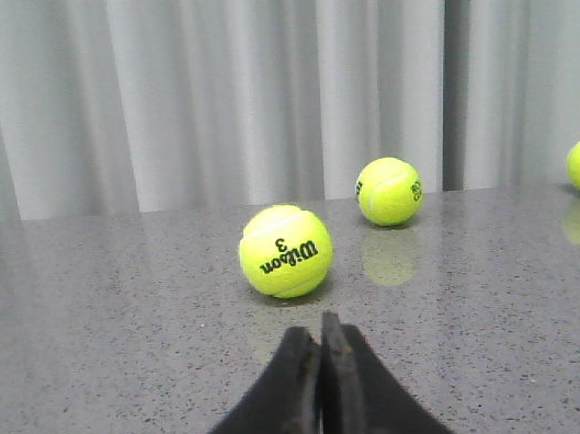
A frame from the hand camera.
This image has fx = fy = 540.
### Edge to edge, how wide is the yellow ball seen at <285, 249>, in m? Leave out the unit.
0.065

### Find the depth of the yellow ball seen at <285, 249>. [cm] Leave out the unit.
36.8

